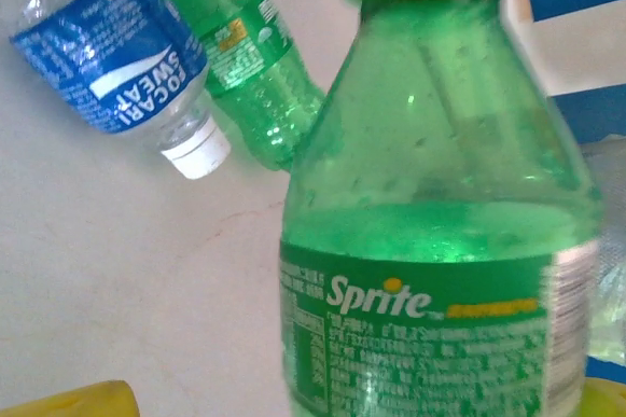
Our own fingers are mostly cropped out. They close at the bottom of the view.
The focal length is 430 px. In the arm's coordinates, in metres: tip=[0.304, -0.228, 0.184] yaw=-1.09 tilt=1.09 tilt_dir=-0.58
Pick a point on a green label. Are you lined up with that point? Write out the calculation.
Green label: pixel (255, 39)
Where the gripper would land if lowered straight down: (16, 330)
Error right in the picture: about 0.083 m
Error up in the picture: about 0.143 m
Picture right, in the arm's axes = (cos(yaw), sin(yaw)) = (cos(-1.09), sin(-1.09)) = (0.462, -0.887)
Picture up, in the arm's axes = (-sin(yaw), cos(yaw)) = (0.887, 0.462)
Move = error right * picture right + error up * picture up = 0.083 * (0.462, -0.887) + 0.143 * (0.887, 0.462) = (0.165, -0.008) m
Goal = tip + move = (0.304, -0.228) + (0.165, -0.008) = (0.469, -0.236) m
Distance to move = sqrt(0.165^2 + (-0.008)^2) = 0.165 m
Lined up (within 0.02 m)? 0.165 >= 0.02, so no
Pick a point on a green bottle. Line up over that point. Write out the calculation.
Green bottle: pixel (260, 83)
Where the gripper would land if lowered straight down: (16, 330)
Error right in the picture: about 0.094 m
Error up in the picture: about 0.125 m
Picture right, in the arm's axes = (cos(yaw), sin(yaw)) = (cos(-1.09), sin(-1.09)) = (0.462, -0.887)
Picture up, in the arm's axes = (-sin(yaw), cos(yaw)) = (0.887, 0.462)
Move = error right * picture right + error up * picture up = 0.094 * (0.462, -0.887) + 0.125 * (0.887, 0.462) = (0.154, -0.026) m
Goal = tip + move = (0.304, -0.228) + (0.154, -0.026) = (0.458, -0.254) m
Distance to move = sqrt(0.154^2 + (-0.026)^2) = 0.156 m
Already lined up (within 0.02 m)? 0.156 >= 0.02, so no
